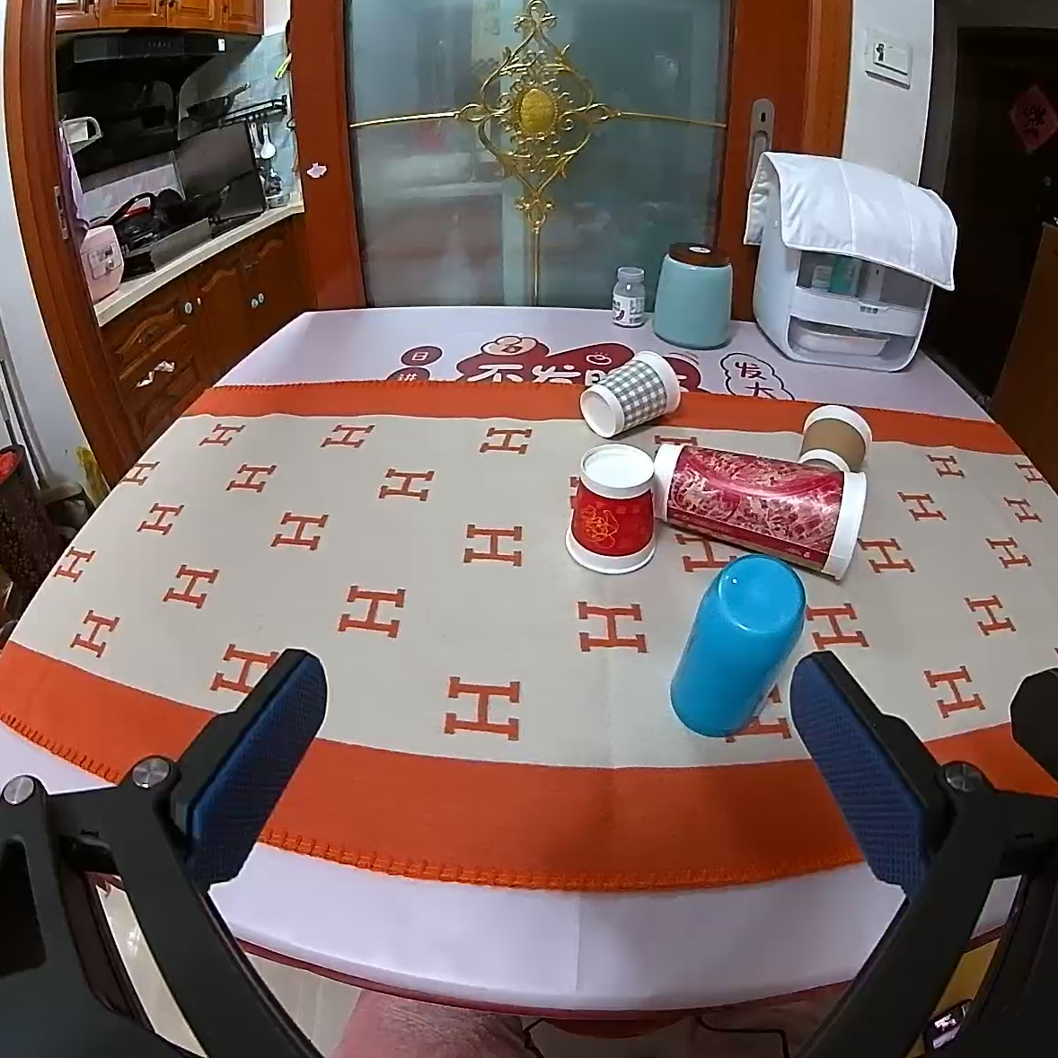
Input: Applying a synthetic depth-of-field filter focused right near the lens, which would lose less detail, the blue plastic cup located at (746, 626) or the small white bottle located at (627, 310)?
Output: The blue plastic cup.
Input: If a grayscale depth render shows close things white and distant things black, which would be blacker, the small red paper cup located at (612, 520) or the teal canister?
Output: The teal canister.
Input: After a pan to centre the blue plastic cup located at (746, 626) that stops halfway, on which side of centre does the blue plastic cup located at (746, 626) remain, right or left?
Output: Right.
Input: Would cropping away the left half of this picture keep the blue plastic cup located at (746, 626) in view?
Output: Yes.
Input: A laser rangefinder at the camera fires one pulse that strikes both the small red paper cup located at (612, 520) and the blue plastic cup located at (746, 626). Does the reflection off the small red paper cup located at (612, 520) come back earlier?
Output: No.
